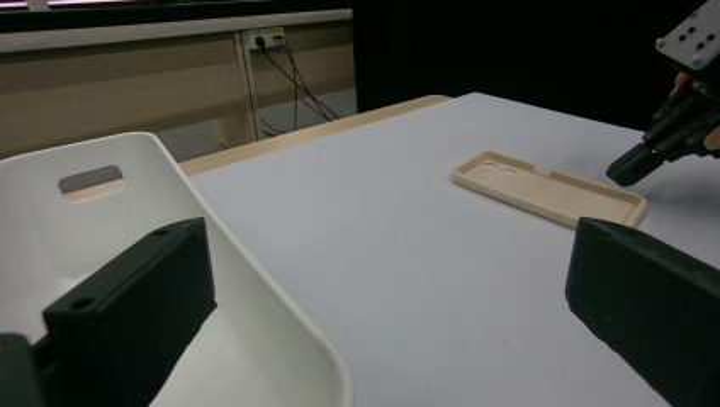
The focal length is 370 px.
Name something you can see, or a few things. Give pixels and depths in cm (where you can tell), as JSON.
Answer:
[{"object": "case", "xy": [547, 187], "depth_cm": 38.3}, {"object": "bin", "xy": [255, 323]}]

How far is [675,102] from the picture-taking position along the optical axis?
1.093ft

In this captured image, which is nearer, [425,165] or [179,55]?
[425,165]

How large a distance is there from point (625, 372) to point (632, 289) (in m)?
0.181

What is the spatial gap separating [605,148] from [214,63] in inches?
54.19

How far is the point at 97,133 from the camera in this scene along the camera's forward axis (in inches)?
50.44

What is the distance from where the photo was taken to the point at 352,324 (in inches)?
9.30

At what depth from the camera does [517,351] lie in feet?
0.713

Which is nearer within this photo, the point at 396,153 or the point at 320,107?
the point at 396,153

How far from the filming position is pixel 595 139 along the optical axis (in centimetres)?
48.9

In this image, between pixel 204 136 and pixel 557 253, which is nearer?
pixel 557 253

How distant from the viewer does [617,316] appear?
76mm

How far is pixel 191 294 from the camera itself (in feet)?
0.266

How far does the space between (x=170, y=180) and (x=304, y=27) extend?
60.44 inches

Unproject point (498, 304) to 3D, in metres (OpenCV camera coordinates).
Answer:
(0.094, 0.068, 0.249)

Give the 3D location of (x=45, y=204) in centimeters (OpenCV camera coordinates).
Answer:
(-22.1, 0.1, 25.6)

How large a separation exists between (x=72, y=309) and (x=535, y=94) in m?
1.144

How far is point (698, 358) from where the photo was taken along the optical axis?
0.203 ft
